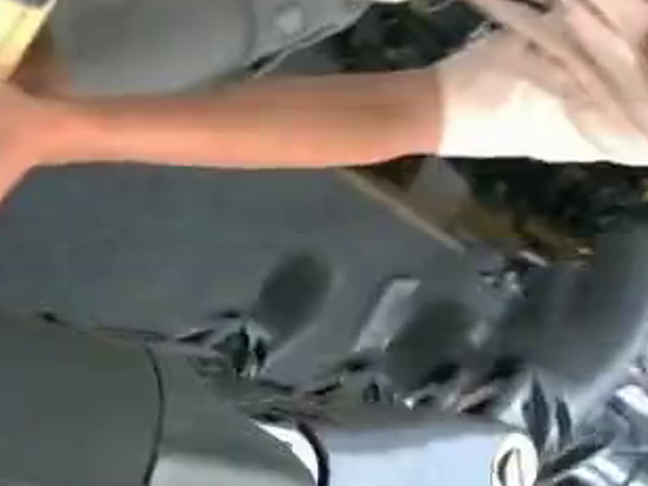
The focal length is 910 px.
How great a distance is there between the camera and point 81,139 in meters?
0.592

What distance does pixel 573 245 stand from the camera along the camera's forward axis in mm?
1996

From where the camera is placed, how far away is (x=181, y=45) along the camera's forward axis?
0.997 metres

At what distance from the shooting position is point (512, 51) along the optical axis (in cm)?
72.0
